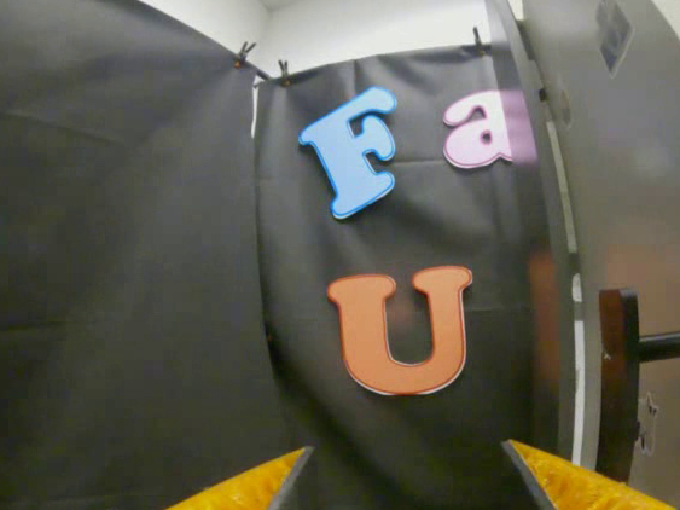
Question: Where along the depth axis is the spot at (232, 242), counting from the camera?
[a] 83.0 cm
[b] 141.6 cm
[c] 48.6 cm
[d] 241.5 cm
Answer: [a] 83.0 cm

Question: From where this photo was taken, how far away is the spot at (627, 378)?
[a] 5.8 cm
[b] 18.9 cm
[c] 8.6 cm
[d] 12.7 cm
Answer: [c] 8.6 cm

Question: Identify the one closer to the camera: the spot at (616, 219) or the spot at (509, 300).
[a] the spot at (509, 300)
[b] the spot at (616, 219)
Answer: [b] the spot at (616, 219)

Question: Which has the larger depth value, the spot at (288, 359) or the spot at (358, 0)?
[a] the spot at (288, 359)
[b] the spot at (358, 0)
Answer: [b] the spot at (358, 0)

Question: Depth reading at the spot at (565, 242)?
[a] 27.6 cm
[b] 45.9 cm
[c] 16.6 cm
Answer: [a] 27.6 cm

